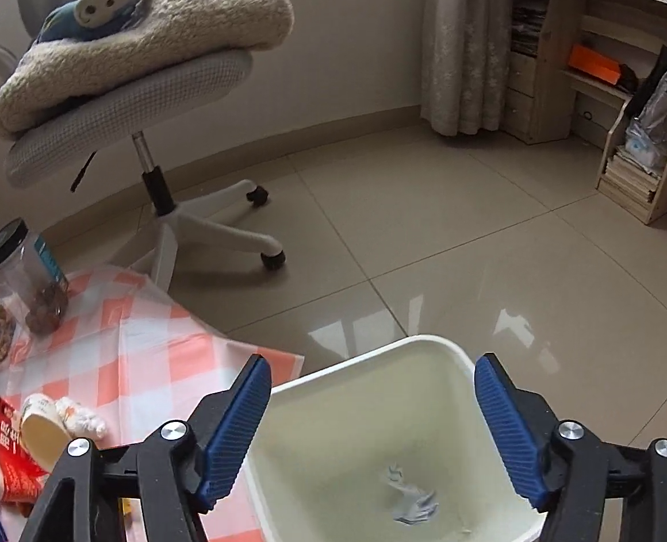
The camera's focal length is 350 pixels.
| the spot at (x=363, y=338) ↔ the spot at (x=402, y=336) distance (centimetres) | 8 |
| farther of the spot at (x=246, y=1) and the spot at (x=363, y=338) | spot at (x=363, y=338) |
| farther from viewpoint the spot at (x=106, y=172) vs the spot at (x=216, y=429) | spot at (x=106, y=172) |
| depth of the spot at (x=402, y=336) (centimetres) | 66 |
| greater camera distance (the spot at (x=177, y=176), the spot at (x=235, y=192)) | spot at (x=177, y=176) |
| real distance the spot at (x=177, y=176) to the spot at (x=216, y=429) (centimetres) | 133 |
